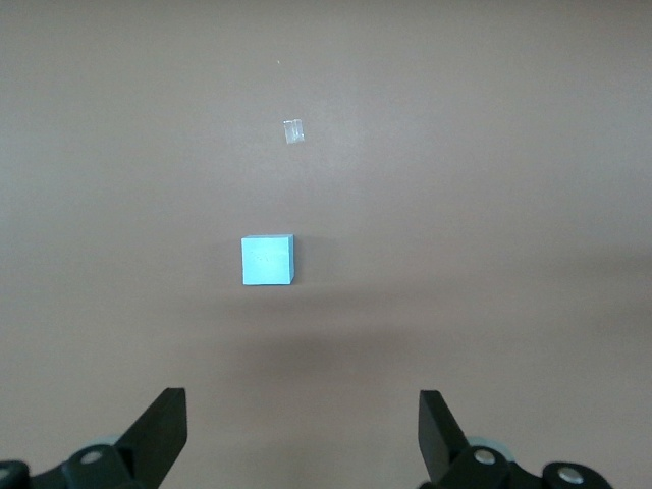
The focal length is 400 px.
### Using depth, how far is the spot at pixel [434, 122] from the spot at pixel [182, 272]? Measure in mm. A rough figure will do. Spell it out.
Four hundred seven millimetres.

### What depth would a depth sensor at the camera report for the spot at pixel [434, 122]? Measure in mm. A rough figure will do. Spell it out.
Five hundred thirty-three millimetres.

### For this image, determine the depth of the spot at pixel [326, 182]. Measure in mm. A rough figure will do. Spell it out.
Five hundred forty-four millimetres.

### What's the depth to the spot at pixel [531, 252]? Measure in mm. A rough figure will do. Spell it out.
Five hundred sixty millimetres.

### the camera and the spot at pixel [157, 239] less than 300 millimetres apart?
No.

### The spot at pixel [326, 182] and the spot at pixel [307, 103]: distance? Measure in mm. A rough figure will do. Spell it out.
One hundred eight millimetres.

